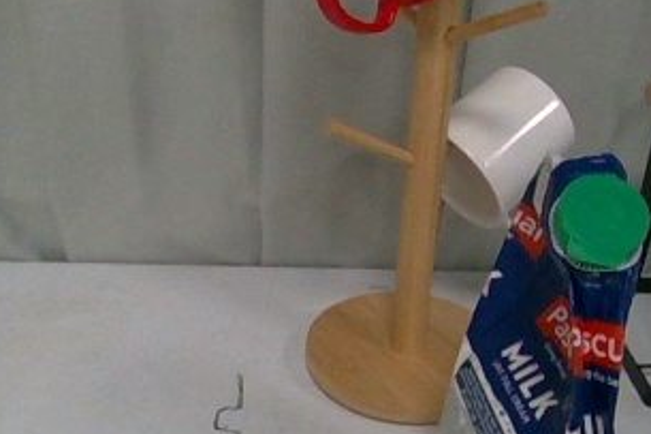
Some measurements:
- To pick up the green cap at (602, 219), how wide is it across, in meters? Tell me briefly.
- About 0.030 metres, judging by the image.
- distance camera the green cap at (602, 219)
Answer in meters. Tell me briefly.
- 0.281 metres, roughly.
